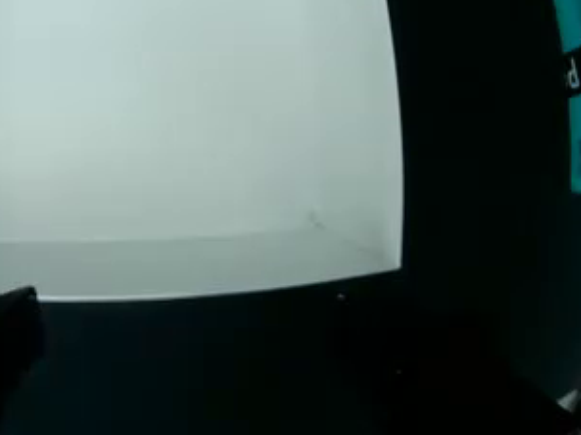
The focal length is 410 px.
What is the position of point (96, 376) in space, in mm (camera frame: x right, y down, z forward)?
(-176, 161, 340)

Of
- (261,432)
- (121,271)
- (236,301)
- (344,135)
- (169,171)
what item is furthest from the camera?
(261,432)

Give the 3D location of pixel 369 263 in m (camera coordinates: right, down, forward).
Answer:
(0.049, 0.029, 0.248)

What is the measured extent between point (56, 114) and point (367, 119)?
0.822ft

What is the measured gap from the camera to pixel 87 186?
31.0cm

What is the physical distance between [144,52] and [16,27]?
12.5 cm

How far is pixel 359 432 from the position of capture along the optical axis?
43.1 centimetres

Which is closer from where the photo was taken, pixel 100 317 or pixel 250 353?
pixel 100 317

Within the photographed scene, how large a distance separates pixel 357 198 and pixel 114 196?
0.197 m

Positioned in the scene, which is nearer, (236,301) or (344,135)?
(344,135)

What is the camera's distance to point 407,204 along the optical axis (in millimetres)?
393

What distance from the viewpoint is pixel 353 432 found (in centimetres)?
42.9

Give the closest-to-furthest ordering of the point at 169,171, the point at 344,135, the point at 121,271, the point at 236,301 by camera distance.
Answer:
1. the point at 121,271
2. the point at 344,135
3. the point at 169,171
4. the point at 236,301

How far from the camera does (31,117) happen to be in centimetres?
28.6

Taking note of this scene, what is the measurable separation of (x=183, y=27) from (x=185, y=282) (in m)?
0.217

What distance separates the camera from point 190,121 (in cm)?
32.5

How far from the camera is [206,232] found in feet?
1.124

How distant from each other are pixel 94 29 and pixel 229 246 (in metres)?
0.217

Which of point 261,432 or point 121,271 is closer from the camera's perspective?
point 121,271

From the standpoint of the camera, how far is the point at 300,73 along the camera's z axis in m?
0.343

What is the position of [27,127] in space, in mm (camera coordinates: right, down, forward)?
(-222, -73, 287)

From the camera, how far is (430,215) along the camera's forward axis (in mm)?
403
